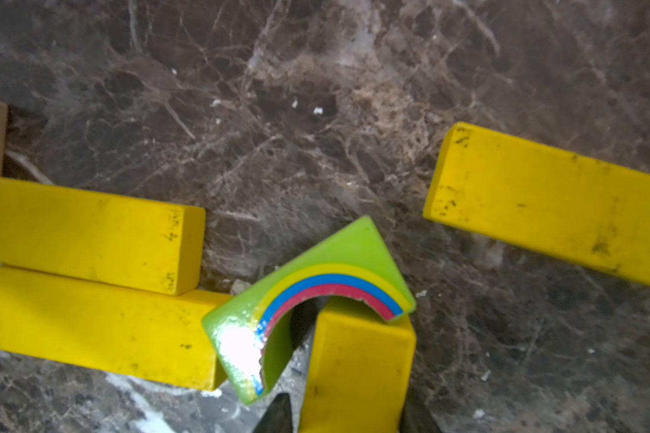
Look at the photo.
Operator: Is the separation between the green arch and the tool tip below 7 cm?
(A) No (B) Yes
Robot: B
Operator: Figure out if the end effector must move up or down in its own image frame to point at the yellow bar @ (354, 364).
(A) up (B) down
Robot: A
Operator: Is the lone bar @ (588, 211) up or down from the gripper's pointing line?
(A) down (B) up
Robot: B
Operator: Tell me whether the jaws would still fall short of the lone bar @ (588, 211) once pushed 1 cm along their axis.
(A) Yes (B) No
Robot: A
